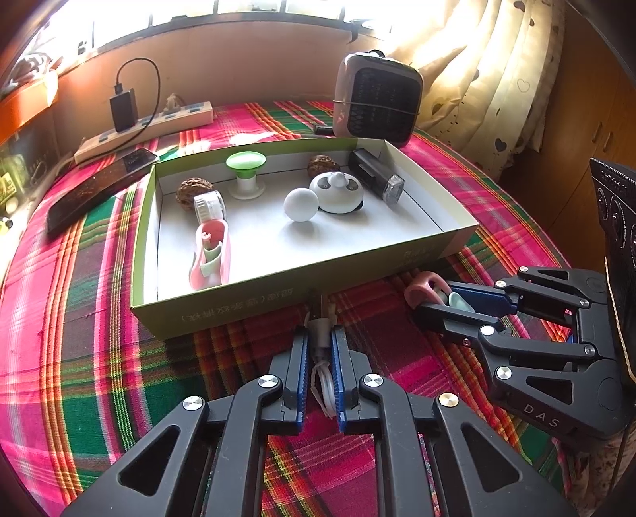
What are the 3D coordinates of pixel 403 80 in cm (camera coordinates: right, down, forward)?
(10.7, -23.7, 22.5)

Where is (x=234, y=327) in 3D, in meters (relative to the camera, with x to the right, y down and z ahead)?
(-0.046, 0.031, 0.128)

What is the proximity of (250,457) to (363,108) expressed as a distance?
329 mm

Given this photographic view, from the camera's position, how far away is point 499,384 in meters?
0.073

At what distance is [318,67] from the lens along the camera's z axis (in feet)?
1.356

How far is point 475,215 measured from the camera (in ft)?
0.804

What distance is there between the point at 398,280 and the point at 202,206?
144 millimetres

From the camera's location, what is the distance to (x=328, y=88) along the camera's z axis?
1.516 feet

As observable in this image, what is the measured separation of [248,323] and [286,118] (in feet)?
1.181

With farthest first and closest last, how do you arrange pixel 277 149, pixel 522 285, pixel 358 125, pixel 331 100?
pixel 331 100, pixel 358 125, pixel 277 149, pixel 522 285

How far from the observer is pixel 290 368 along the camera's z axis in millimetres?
85

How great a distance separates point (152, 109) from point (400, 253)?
21.51 inches

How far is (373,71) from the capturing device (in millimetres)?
216

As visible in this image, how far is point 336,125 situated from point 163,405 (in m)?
0.333

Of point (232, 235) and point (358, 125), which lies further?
point (358, 125)

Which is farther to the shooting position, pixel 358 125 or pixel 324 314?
pixel 358 125

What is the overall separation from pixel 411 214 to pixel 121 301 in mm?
247

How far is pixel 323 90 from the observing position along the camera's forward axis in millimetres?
462

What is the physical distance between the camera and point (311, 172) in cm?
21.1

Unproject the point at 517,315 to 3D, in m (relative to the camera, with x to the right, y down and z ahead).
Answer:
(0.177, 0.040, 0.161)

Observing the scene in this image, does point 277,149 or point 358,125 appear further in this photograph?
point 358,125

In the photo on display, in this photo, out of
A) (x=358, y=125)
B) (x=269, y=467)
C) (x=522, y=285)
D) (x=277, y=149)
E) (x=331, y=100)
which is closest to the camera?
(x=269, y=467)

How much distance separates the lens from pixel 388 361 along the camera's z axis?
0.422 feet
